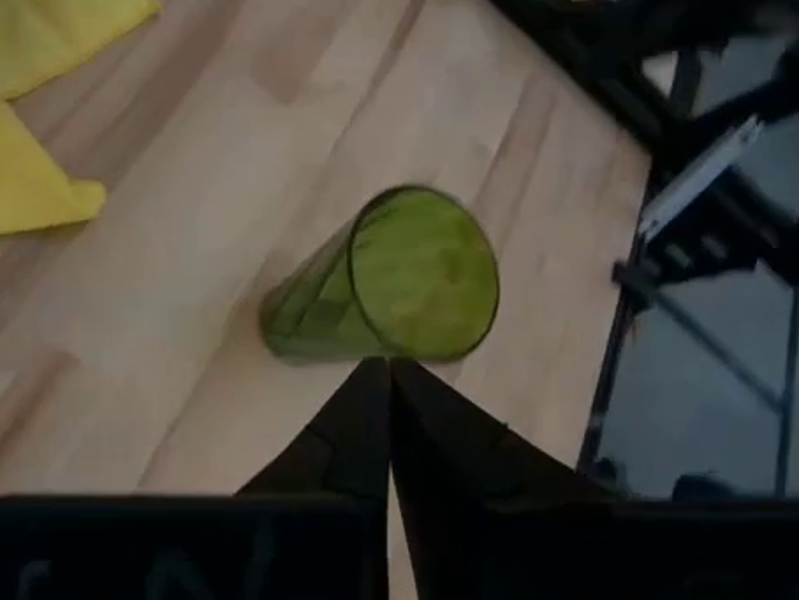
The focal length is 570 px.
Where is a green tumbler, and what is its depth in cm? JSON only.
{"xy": [423, 271], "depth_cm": 33.1}
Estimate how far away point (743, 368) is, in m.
2.224
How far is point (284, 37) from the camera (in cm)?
46.3
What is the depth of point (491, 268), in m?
0.298
